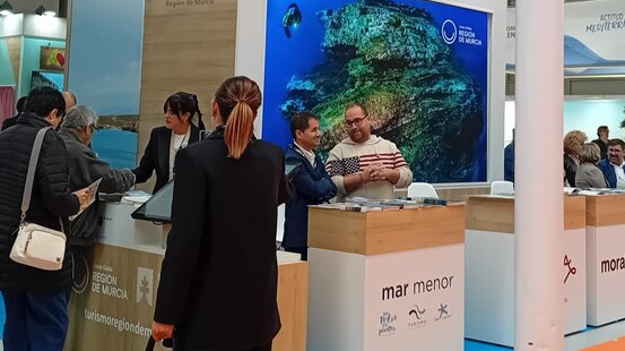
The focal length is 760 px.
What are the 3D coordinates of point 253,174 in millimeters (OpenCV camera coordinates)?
(-160, -2, 2120)

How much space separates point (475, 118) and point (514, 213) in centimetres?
336

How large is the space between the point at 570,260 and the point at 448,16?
3.34 metres

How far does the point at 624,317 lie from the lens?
16.6 feet

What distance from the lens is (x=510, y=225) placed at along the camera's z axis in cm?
449

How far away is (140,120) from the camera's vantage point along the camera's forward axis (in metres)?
5.99

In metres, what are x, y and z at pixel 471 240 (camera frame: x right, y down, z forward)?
(0.98, 0.40, 4.67)

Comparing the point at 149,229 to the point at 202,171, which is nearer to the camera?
the point at 202,171

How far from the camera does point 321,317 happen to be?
371 centimetres

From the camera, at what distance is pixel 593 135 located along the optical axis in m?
10.4

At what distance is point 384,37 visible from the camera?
6.62 meters

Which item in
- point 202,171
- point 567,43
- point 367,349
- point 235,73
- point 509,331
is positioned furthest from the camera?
point 567,43

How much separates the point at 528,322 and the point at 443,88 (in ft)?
11.6

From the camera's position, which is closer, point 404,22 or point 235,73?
point 235,73

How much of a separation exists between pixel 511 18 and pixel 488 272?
24.4ft

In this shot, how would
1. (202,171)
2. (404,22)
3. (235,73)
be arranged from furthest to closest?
(404,22), (235,73), (202,171)

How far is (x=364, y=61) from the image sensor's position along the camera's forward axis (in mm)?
6513

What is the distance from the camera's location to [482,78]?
7.56 m

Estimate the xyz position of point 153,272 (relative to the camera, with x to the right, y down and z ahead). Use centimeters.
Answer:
(-70, 42, 342)

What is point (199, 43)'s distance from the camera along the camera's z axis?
5680 millimetres

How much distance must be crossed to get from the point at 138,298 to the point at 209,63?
2503 millimetres

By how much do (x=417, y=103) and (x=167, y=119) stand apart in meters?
3.11

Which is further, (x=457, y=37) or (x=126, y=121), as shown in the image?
(x=457, y=37)
